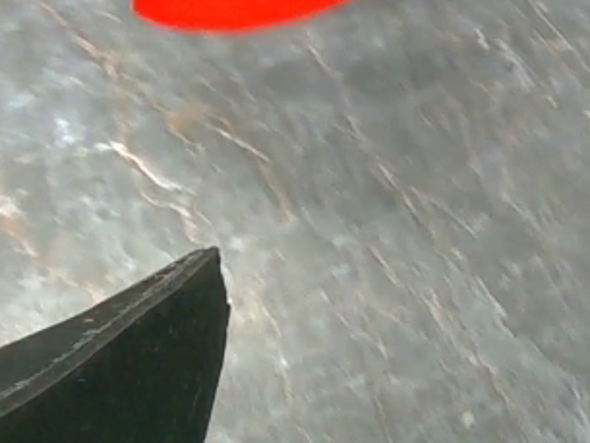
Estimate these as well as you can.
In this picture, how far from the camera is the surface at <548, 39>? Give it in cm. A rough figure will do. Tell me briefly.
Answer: 41 cm or so.
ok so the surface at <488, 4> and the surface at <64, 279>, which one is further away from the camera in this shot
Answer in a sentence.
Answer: It's the surface at <488, 4>.
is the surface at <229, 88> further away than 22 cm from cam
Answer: yep
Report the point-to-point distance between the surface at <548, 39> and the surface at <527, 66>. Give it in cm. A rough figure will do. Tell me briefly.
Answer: roughly 2 cm
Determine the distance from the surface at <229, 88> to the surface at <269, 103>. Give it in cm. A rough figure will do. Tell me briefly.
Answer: Roughly 2 cm.
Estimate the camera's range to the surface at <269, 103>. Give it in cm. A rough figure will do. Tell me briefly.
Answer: Roughly 39 cm.
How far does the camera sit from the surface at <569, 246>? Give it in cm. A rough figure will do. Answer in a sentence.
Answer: It's 37 cm away.
